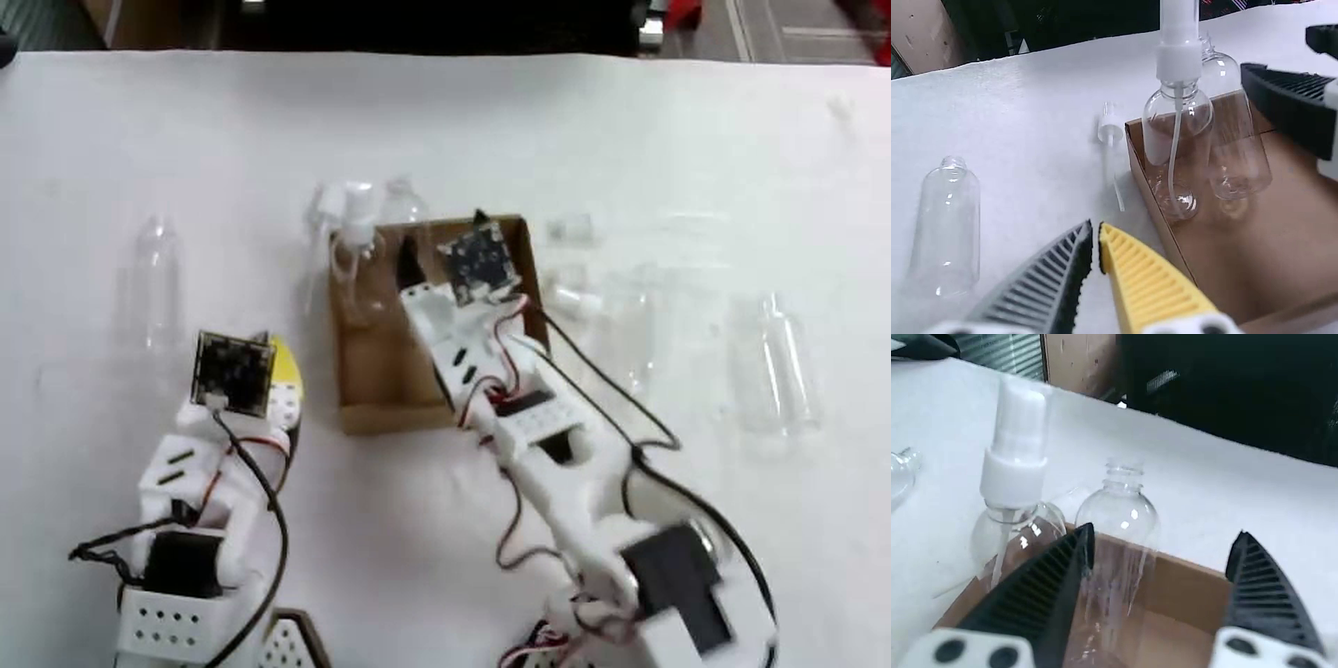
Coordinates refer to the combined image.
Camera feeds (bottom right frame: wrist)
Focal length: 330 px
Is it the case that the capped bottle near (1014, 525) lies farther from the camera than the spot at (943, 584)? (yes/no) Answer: No
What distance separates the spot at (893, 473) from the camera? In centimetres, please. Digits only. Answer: 30.7
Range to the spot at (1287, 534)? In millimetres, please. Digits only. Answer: 280
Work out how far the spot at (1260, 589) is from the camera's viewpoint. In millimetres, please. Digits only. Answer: 92
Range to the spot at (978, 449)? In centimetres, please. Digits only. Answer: 34.3
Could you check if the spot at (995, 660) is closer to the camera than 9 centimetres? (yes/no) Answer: Yes
